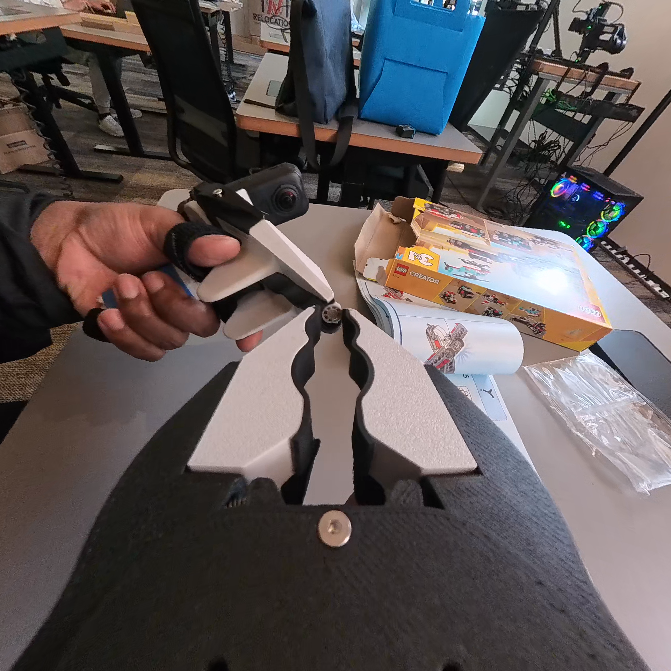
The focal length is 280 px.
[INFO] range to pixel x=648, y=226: 207.4cm.
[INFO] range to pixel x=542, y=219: 220.9cm.
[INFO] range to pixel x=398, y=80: 82.4cm.
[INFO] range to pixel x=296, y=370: 9.5cm.
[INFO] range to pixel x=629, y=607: 19.5cm.
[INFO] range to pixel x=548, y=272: 37.5cm.
